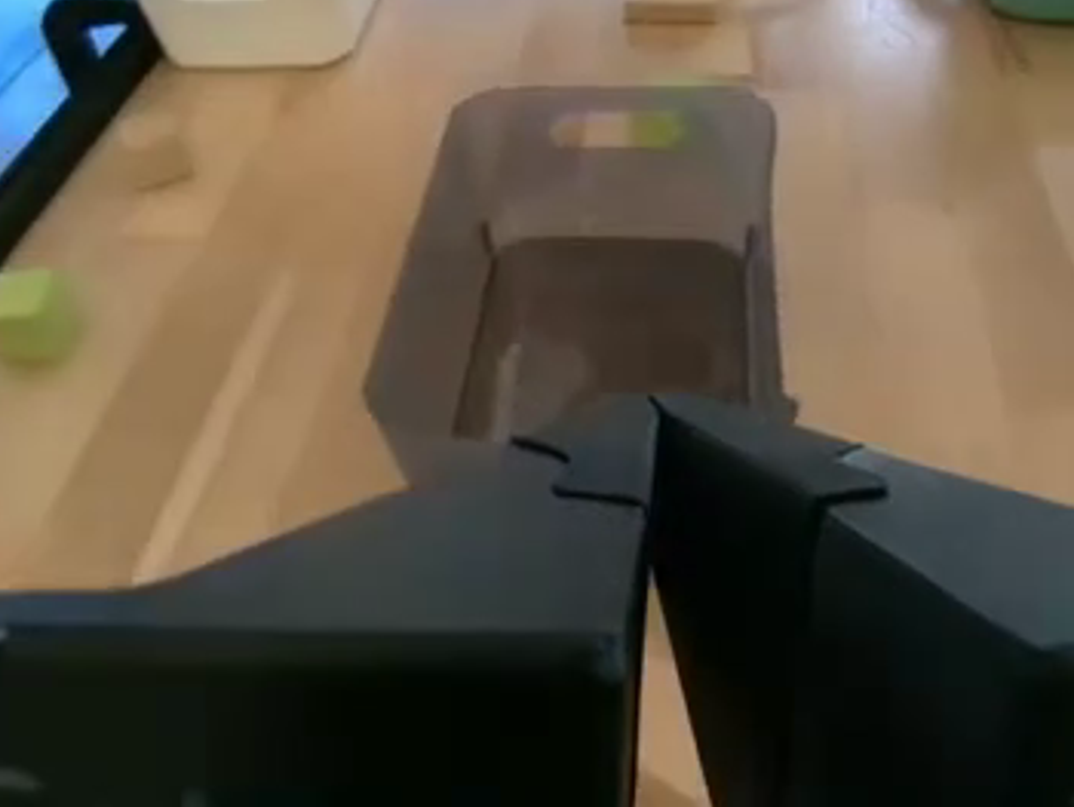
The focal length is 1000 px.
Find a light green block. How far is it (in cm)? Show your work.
Pixel: (29, 308)
Edge pixels: (29, 271), (29, 363)
Size in pixels = 363 − 271 = 92 px
True size ≈ 4.2 cm
Distance = focal length × true size / size in pixels = 1000 × 4.2 / 92 = 45.7 cm
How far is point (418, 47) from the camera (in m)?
0.647
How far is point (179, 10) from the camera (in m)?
0.607
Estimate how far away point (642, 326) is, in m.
0.447
